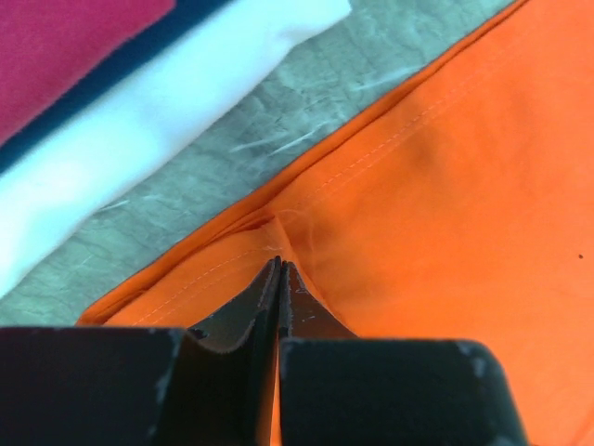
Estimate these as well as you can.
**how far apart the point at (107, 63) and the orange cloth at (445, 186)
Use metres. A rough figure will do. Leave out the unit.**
0.15

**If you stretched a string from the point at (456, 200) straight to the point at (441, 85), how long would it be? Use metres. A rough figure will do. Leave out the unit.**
0.06

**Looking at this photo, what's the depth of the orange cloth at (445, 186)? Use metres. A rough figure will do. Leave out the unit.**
0.18

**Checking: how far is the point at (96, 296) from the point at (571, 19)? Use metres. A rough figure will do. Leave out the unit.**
0.24

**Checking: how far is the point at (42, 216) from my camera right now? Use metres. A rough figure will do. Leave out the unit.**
0.11

